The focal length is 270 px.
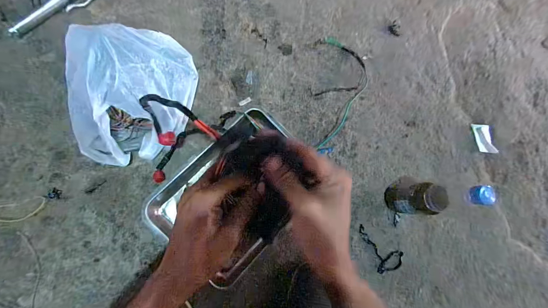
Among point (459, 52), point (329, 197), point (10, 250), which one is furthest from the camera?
point (459, 52)

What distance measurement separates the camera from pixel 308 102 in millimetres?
672

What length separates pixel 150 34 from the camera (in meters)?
0.592

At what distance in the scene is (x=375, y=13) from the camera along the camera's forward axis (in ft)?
2.368

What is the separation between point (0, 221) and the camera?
556 millimetres

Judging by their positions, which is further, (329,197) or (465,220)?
(465,220)

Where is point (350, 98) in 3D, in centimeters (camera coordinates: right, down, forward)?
(19.6, -14.2, 68.4)

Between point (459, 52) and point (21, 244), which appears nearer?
point (21, 244)

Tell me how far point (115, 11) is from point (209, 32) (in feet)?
0.733

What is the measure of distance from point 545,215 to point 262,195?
863 millimetres

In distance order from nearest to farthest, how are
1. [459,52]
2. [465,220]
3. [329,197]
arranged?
[329,197], [465,220], [459,52]

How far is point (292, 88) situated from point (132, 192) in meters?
0.451

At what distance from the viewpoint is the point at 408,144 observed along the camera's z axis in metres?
0.689

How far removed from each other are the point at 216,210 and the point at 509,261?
0.796 m

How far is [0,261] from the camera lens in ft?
1.779

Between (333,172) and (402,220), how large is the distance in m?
0.482

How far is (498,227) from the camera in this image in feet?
2.264

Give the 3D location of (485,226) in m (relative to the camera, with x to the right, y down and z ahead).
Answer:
(0.537, 0.184, 0.675)

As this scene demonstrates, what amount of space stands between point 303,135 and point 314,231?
41.1 cm

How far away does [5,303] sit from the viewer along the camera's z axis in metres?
0.534

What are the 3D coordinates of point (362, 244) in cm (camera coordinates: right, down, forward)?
(21.0, 21.7, 63.4)

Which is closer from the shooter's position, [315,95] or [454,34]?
[315,95]

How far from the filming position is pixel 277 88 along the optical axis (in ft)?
2.181
